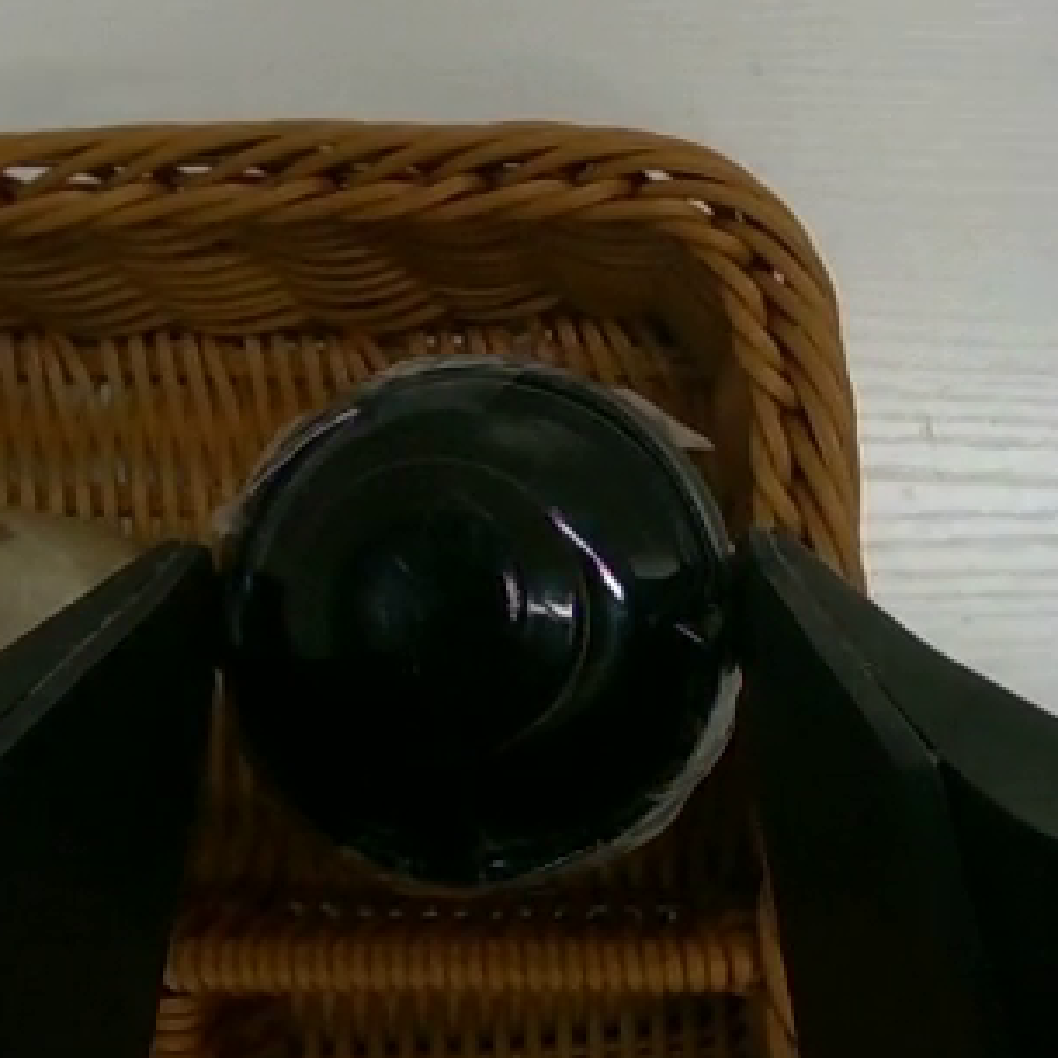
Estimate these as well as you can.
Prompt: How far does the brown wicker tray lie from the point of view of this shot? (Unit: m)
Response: 0.222

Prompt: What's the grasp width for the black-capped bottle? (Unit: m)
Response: 0.051

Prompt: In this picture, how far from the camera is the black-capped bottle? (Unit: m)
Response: 0.129

